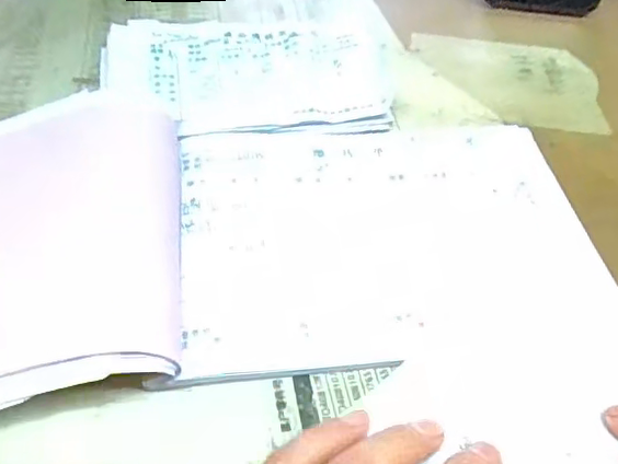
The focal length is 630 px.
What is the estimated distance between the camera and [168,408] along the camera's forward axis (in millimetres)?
227

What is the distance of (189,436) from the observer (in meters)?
0.221

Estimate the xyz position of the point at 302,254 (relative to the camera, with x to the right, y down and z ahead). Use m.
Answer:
(-0.003, 0.010, 0.270)

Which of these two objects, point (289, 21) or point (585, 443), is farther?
point (289, 21)

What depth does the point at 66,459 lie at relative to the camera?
0.216 meters

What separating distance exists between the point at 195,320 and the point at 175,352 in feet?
0.053

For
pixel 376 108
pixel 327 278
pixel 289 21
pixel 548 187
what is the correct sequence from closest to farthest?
1. pixel 327 278
2. pixel 548 187
3. pixel 376 108
4. pixel 289 21

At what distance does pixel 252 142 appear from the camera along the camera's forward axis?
1.021 feet

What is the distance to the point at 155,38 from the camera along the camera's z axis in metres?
0.365

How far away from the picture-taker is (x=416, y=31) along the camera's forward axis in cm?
40.5

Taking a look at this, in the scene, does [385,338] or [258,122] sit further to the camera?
[258,122]

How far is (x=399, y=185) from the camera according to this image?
0.990ft

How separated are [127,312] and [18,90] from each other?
17.6cm

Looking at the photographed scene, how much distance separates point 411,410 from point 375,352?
1.04 inches

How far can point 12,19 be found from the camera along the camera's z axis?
0.393 metres

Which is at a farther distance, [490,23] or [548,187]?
[490,23]

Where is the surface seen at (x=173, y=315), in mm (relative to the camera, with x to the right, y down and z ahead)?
(-52, 32, 241)

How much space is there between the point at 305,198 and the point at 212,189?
0.043 m

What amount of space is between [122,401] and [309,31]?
0.250m

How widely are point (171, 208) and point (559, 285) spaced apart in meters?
0.171

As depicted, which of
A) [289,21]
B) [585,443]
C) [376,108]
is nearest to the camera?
[585,443]

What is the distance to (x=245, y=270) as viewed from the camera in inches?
10.30

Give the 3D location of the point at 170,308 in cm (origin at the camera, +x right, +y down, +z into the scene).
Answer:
(-5.3, 2.9, 24.3)
